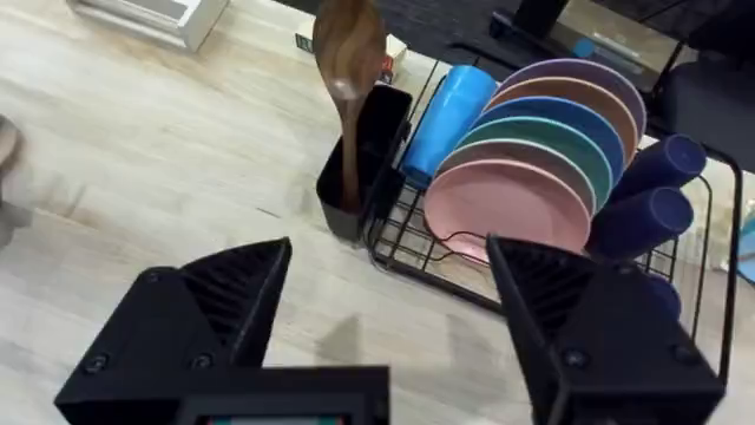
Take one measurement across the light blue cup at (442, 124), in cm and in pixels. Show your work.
Real span ≈ 16.3 cm
Edge pixels: (407, 179), (480, 69)
Span in pixels = √((480 − 407)² + (179 − 69)²) = 132 px
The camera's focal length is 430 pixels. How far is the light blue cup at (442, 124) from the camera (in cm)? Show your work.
Depth = focal length × real span ÷ span in pixels = 430 × 16.3 ÷ 132 = 53.1 cm
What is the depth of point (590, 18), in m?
1.76
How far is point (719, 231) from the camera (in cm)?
59.3
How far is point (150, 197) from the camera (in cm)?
52.4
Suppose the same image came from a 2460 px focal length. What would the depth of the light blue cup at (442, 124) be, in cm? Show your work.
Depth = focal length × real span ÷ span in pixels = 2460 × 16.3 ÷ 132 = 303.8 cm
